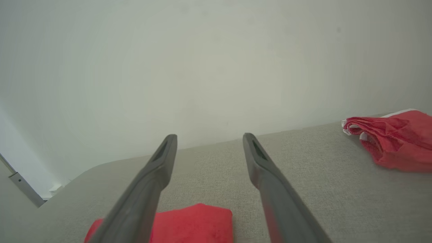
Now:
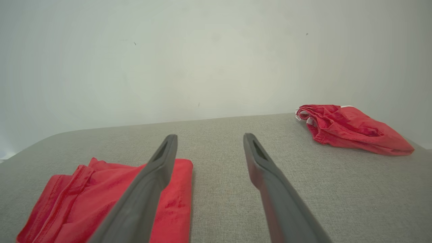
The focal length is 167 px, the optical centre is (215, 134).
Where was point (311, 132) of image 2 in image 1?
[368, 151]
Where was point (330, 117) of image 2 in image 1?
[397, 136]
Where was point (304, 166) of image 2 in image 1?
[373, 206]
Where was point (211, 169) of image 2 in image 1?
[250, 214]
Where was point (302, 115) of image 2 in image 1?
[352, 129]
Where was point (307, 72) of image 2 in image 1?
[346, 71]
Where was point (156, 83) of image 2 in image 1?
[179, 107]
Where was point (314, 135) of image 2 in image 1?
[376, 157]
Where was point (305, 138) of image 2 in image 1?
[363, 162]
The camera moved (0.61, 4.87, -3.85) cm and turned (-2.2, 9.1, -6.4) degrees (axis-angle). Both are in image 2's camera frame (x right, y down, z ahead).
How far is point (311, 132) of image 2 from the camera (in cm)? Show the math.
Match in image 1: (368, 151)
Lens distortion: too large to triangulate
Estimated depth ≈ 34.8 cm
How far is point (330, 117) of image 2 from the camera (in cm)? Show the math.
Match in image 1: (397, 136)
Lens distortion: too large to triangulate
Estimated depth ≈ 29.3 cm
